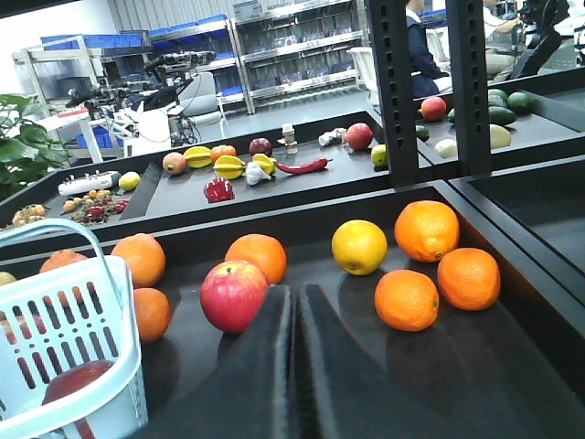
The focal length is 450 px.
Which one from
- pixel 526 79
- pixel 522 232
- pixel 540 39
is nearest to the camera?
pixel 522 232

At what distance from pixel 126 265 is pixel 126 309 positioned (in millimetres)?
108

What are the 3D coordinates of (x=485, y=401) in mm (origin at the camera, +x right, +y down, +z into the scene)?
(184, 188, 436)

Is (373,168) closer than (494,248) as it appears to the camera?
No

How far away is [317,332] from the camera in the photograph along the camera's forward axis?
91 mm

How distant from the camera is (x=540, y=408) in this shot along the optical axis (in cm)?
41.6

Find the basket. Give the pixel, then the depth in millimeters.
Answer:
(64, 338), 557 millimeters

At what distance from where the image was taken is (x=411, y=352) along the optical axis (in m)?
0.521

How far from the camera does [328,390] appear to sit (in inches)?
2.79

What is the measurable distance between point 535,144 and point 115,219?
1030 mm

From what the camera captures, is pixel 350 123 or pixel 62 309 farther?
pixel 350 123

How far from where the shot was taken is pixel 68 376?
48.2 centimetres

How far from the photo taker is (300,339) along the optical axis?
0.330 ft

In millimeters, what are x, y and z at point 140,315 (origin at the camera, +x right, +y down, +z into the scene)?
(-203, 149, 611)

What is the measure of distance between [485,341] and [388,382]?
0.499 metres

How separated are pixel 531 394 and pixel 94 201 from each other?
3.970ft

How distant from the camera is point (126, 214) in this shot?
46.32 inches

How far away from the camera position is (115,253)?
78.2 centimetres
